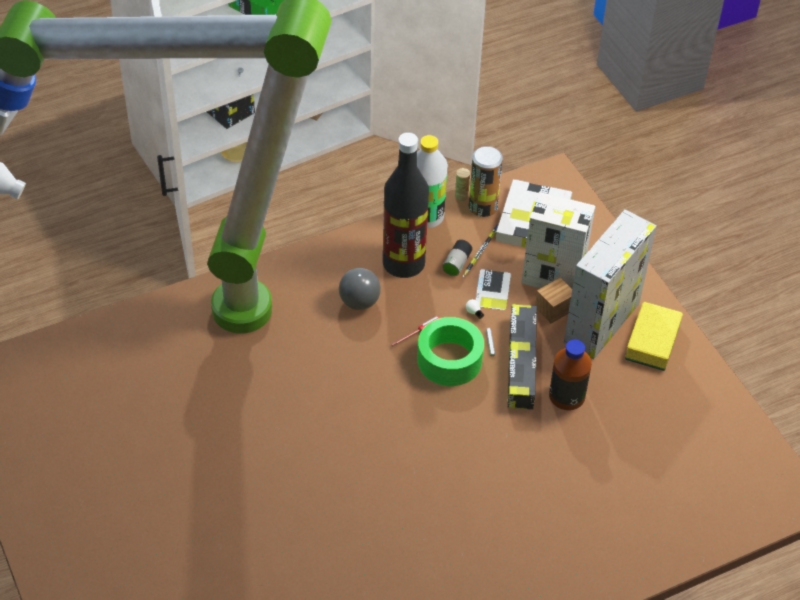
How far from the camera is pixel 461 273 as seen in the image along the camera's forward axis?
108.45 inches

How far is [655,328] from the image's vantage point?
2637mm

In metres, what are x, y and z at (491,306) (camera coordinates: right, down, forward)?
(0.159, 0.011, 2.706)

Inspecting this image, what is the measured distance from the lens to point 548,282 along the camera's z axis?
8.913 ft

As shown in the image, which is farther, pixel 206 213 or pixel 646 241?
pixel 206 213

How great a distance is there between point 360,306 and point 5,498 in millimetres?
663

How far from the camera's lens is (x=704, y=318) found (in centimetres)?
360.0

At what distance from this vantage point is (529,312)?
2.648 m

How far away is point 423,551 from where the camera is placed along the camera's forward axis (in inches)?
94.05

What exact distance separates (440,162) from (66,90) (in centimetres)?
164.9

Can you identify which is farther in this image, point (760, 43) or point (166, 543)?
point (760, 43)

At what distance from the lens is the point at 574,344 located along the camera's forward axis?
2.491 meters

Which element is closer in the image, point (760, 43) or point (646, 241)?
point (646, 241)

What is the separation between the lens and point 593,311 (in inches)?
100.52

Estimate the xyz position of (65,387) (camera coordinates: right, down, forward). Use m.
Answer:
(-0.552, 0.144, 2.575)

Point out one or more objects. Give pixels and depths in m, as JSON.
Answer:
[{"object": "ball", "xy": [359, 289], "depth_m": 2.642}, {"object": "box", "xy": [609, 282], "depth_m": 2.487}]

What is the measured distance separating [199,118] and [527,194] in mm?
1189

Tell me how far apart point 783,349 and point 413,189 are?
1.311 m
